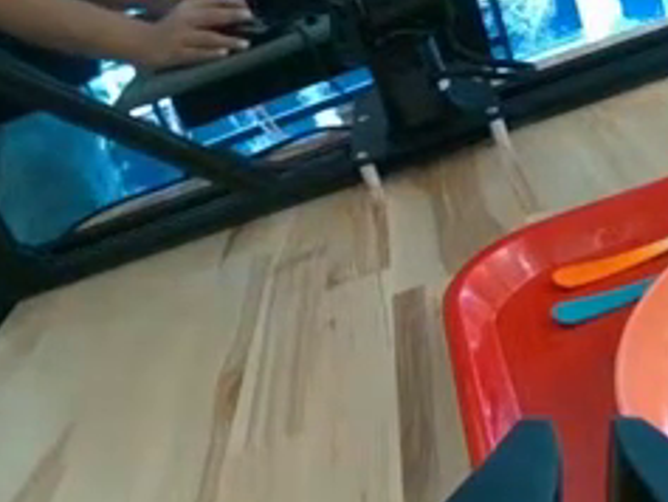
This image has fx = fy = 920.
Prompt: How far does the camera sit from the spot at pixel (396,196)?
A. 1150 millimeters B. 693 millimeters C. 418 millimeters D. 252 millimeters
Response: B

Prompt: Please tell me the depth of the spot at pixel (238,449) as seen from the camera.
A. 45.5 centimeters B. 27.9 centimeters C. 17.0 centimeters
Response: A

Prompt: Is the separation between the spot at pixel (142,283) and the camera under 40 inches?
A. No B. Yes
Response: B

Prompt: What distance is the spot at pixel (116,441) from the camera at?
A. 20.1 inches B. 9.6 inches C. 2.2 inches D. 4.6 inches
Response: A

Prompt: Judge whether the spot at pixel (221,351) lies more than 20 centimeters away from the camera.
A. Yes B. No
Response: A

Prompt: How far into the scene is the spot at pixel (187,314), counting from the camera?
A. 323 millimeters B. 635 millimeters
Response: B

